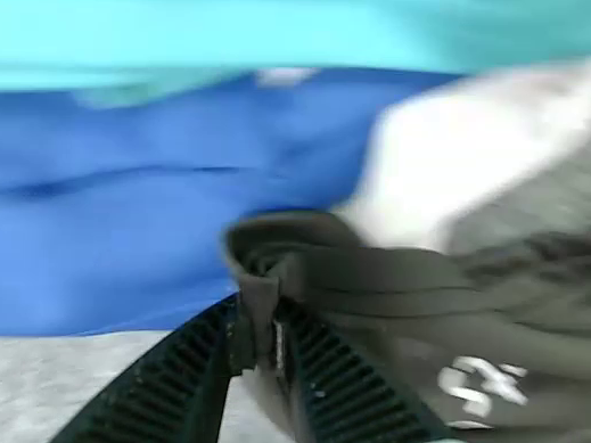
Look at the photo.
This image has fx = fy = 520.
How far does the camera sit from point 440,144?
138 millimetres or so.
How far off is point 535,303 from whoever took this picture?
Its depth is about 143 millimetres.
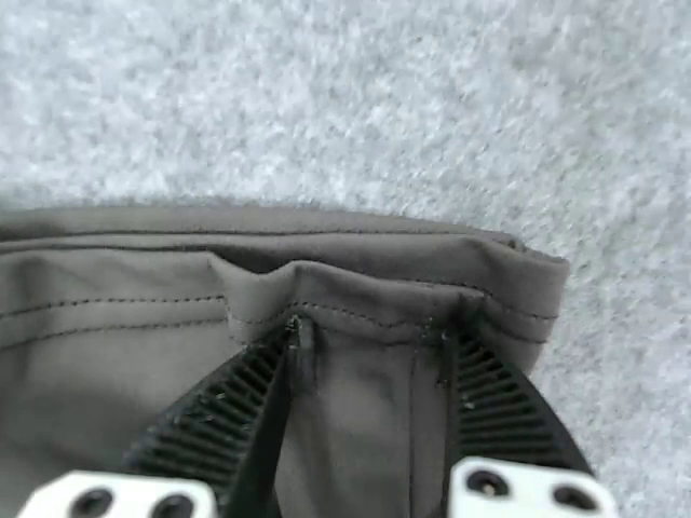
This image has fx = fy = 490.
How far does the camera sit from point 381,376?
127 millimetres or so.
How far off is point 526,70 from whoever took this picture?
Its depth is about 112 millimetres.
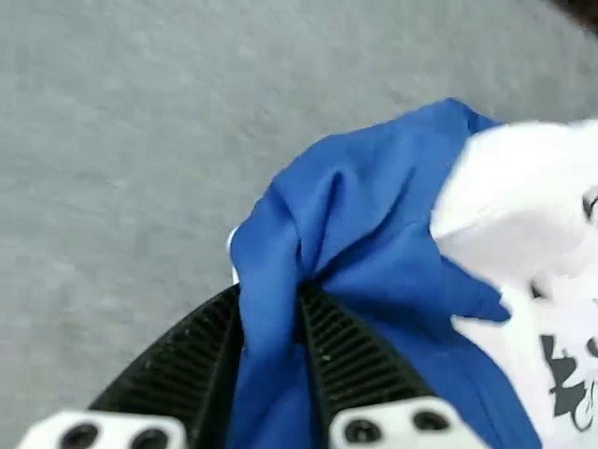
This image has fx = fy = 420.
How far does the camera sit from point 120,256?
252 millimetres or so.
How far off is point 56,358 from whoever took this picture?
Its depth is about 245 millimetres.
